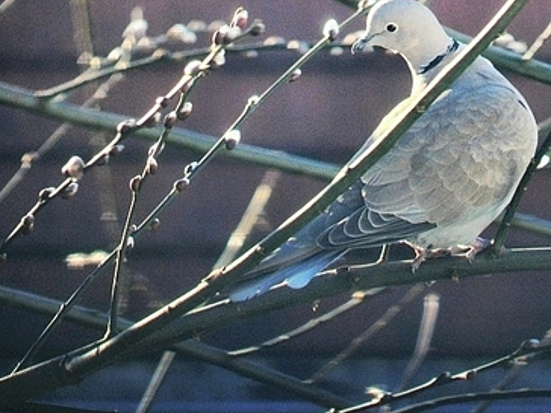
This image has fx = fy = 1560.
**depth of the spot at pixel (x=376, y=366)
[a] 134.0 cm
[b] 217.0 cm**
[a]

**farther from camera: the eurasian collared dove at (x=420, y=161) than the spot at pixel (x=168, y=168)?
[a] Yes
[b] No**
[b]

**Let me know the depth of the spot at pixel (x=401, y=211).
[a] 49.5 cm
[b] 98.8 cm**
[b]

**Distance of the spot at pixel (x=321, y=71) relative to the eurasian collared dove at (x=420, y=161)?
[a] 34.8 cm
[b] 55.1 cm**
[a]

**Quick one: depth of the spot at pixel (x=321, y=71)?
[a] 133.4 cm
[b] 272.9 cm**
[a]

